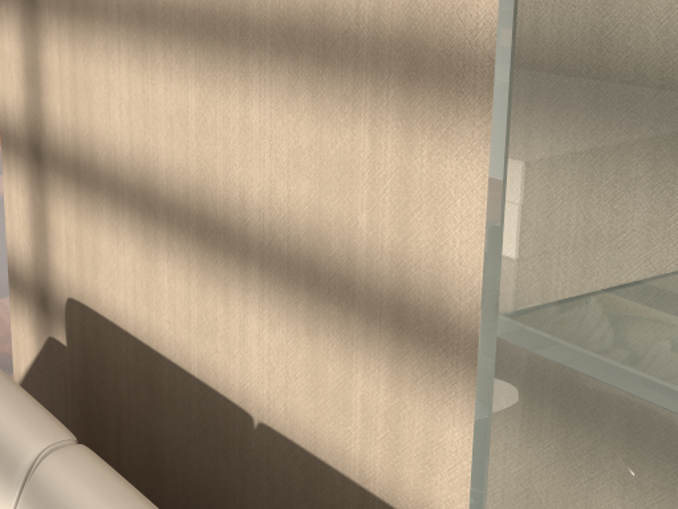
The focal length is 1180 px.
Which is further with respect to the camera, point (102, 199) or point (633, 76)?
point (102, 199)

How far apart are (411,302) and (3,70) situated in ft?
4.62

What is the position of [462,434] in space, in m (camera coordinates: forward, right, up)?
(1.49, 0.15, -0.22)

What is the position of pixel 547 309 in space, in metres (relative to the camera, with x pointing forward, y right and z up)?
(0.49, 0.08, -0.02)

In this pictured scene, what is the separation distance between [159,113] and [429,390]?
2.48ft

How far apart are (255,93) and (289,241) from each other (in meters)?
0.23

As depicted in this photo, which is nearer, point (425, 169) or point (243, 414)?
point (425, 169)

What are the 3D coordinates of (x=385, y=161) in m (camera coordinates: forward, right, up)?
(1.53, 0.06, 0.12)

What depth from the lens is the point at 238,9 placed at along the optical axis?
1.75m

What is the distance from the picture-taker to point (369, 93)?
60.3 inches

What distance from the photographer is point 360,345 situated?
1638 millimetres

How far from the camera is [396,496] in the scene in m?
1.63

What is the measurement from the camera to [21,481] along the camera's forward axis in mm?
1560

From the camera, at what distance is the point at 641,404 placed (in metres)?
0.55

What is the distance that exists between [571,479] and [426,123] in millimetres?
953

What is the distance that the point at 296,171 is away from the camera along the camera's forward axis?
170 cm

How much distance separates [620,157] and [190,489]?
1.74m

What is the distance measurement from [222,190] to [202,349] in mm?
302

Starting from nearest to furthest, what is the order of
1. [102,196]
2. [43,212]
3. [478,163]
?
1. [478,163]
2. [102,196]
3. [43,212]

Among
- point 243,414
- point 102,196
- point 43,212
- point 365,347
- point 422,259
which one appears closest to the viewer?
point 422,259

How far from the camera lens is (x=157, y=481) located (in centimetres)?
224

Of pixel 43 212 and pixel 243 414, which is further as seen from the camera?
pixel 43 212

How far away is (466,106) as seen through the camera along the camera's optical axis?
54.8 inches
